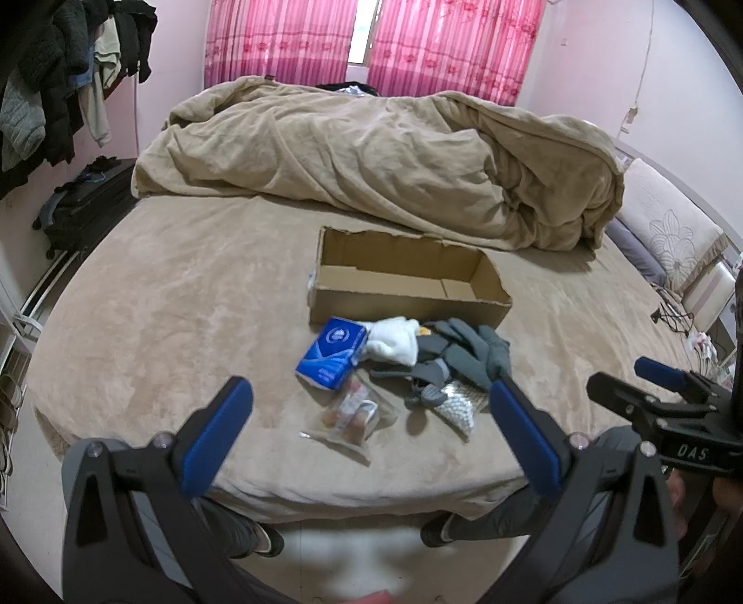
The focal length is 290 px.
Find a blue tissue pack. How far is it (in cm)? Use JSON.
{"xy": [332, 352], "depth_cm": 27.5}
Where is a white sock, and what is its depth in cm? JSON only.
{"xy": [393, 342], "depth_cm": 28.1}
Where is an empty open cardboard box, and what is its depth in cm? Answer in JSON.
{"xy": [409, 279], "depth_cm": 43.4}
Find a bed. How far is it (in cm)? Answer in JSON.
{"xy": [163, 302], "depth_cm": 31.2}
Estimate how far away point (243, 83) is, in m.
0.527
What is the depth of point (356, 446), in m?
0.244
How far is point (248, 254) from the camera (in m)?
0.412
